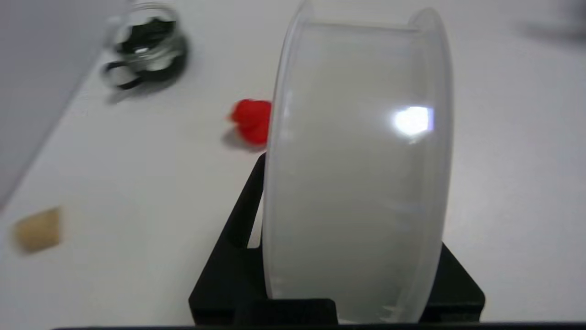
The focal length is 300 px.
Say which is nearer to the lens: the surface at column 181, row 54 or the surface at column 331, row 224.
the surface at column 331, row 224
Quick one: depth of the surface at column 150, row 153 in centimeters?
roughly 30.8 cm
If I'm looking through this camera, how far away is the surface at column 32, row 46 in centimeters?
roughly 29.1 cm
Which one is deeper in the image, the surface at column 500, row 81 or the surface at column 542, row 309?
the surface at column 500, row 81
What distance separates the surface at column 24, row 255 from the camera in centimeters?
roughly 27.9 cm
